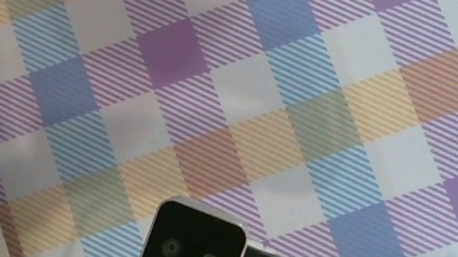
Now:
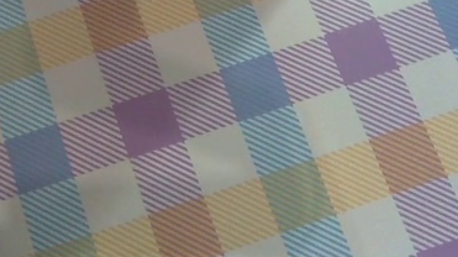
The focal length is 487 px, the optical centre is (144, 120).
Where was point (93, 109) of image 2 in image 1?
[116, 40]
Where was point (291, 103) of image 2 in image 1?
[319, 31]
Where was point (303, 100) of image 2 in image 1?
[331, 28]
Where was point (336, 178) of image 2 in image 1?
[364, 107]
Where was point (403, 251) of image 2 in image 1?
[429, 179]
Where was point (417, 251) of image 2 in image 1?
[444, 179]
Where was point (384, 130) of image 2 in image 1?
[415, 58]
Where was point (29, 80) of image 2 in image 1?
[50, 12]
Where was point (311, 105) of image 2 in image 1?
[340, 33]
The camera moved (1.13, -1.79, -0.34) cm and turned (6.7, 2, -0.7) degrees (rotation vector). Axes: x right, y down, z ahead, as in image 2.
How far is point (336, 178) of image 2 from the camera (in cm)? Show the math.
In image 1: (364, 107)
Lens distortion: small
Without the rotation = (364, 107) rotated by (-6.7, -2, 0.7) degrees = (344, 166)
Shift in y = 166 - 178 = -12 px
Pixels from centre = 166 - 120 = 46 px
Depth = (focal length · move down - pixels from centre · move ahead) / shift = (487 · (-1.79) - 46 · (-0.34)) / (-12) = (-871.73 - (-15.64)) / (-12) = -856.09 / (-12) = 71.3 cm
